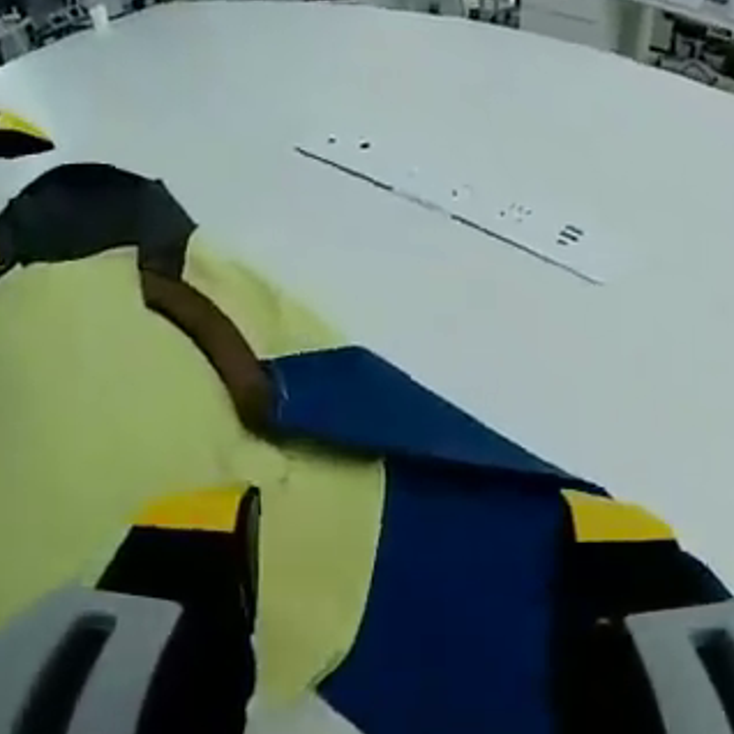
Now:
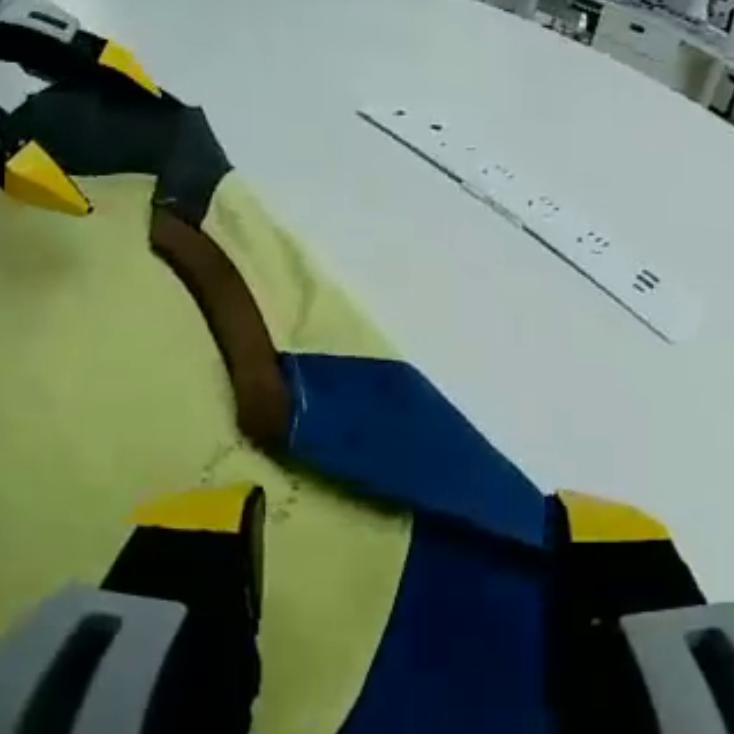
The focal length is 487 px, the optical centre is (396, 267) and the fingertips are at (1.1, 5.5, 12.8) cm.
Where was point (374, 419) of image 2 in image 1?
[342, 393]
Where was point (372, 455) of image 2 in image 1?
[344, 420]
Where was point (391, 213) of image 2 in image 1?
[335, 231]
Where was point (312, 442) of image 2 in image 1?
[295, 418]
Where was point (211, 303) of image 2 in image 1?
[203, 337]
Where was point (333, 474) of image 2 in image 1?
[316, 436]
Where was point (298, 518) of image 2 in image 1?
[295, 480]
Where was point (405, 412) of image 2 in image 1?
[366, 384]
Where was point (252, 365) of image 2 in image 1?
[243, 375]
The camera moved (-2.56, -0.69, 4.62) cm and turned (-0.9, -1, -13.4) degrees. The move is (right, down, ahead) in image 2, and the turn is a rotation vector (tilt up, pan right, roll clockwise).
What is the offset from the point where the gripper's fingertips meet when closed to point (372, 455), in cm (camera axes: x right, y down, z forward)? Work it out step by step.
In image 1: (344, 420)
Lens distortion: small
Without the rotation = (344, 420) rotated by (0.9, 1, 13.4) degrees = (320, 396)
Disparity in y = 396 - 455 = -59 px
Pixels from centre = 396 - 267 = 129 px
Depth = (focal length · move down - pixels from centre · move ahead) / disparity = (487 · (-0.69) - 129 · 4.62) / (-59) = (-336.03 - 595.98) / (-59) = -932.01 / (-59) = 15.8 cm
Right of the camera ≈ -0.8 cm
Down from the camera ≈ 6.4 cm
From the fingertips = (right, down, depth) - fingertips = (-0.8, 6.4, 15.8) - (1.1, 5.5, 12.8) = (-1.9, 0.9, 3.0) cm
Between the fingers? no
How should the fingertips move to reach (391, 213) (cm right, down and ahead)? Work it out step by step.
In image 1: (335, 231)
Lens distortion: small
Without the rotation = (335, 231) rotated by (0.9, 1, 13.4) degrees = (354, 211)
Disparity in x = 354 - 391 = -37 px
Pixels from centre = 354 - 396 = -42 px
Depth = (focal length · move right - pixels from centre · move ahead) / disparity = (487 · (-2.56) - (-42) · 4.62) / (-37) = (-1246.72 - (-194.04)) / (-37) = -1052.68 / (-37) = 28.5 cm
Right of the camera = (x - centre x) · depth / focal length = (391 - 396) · 28.5 / 487 = -0.3 cm
Down from the camera = (y - centre y) · depth / focal length = (213 - 267) · 28.5 / 487 = -3.2 cm
From the fingertips = (right, down, depth) - fingertips = (-0.3, -3.2, 28.5) - (1.1, 5.5, 12.8) = (-1.4, -8.7, 15.7) cm
Between the fingers? no
